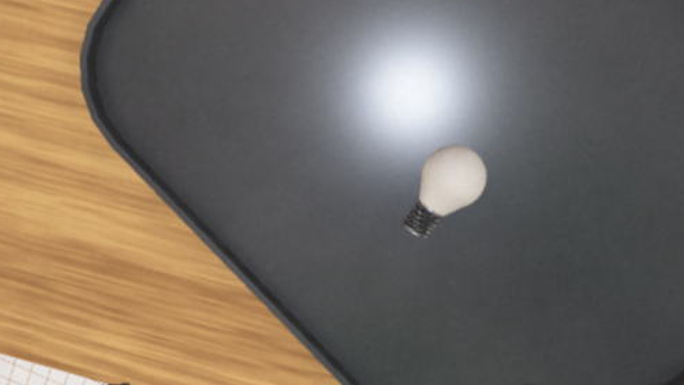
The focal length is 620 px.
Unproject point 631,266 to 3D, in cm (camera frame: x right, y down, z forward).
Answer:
(11.8, 3.0, 25.8)

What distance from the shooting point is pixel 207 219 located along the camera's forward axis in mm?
271

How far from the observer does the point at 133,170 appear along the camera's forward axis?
10.27 inches

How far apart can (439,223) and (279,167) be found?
71mm

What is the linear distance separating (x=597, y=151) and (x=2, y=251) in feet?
0.870

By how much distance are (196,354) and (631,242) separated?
0.637 ft

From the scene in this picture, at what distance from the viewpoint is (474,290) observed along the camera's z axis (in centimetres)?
26.5

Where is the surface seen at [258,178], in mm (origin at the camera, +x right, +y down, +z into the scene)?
(-36, -6, 265)

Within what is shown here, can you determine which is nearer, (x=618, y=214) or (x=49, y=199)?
(x=618, y=214)

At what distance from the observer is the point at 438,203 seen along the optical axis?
9.44 inches

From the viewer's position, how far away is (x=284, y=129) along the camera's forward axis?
0.261 m

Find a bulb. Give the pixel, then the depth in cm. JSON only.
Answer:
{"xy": [446, 186], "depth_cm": 23.5}

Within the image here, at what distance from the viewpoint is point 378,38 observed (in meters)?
0.251

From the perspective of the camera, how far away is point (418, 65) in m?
0.251

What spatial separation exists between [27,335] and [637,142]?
0.283 meters

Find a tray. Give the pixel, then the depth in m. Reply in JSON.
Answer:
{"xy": [500, 65], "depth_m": 0.248}

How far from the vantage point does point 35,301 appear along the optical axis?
289mm
